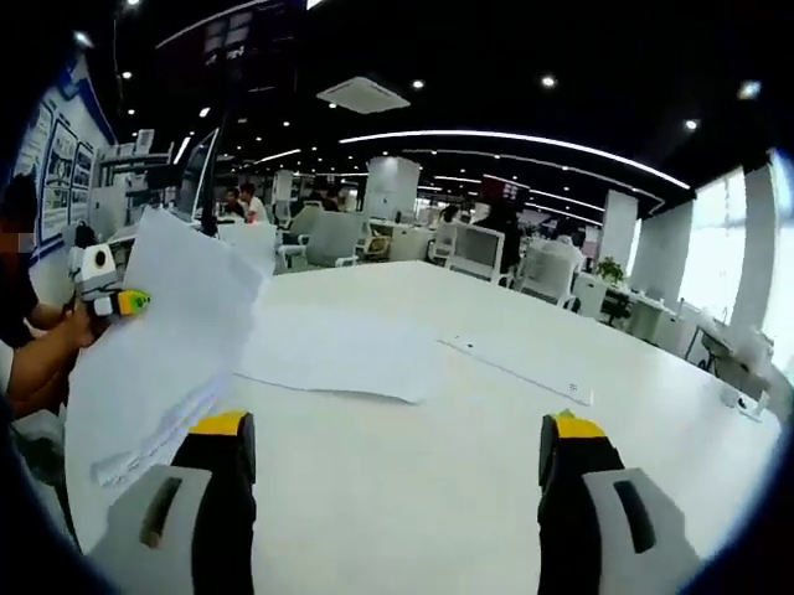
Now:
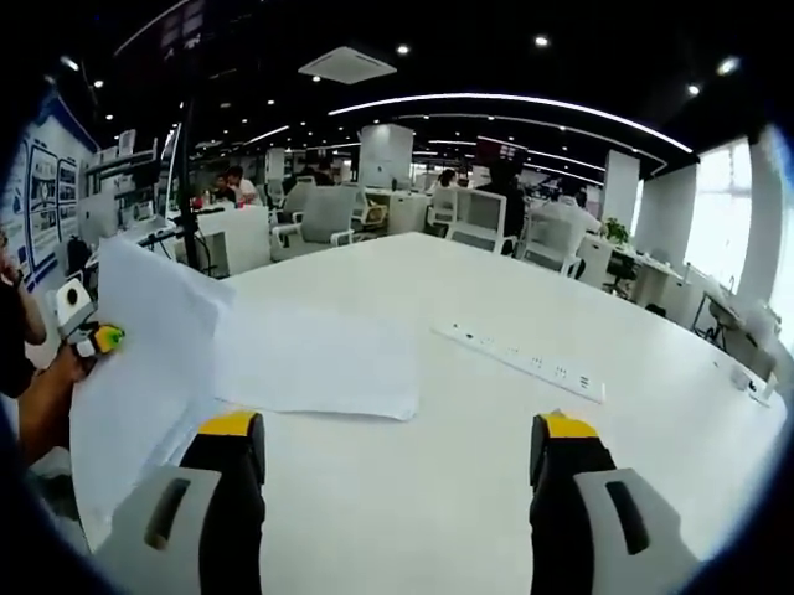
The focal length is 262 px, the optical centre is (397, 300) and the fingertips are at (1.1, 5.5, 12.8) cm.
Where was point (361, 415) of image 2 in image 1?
[377, 398]
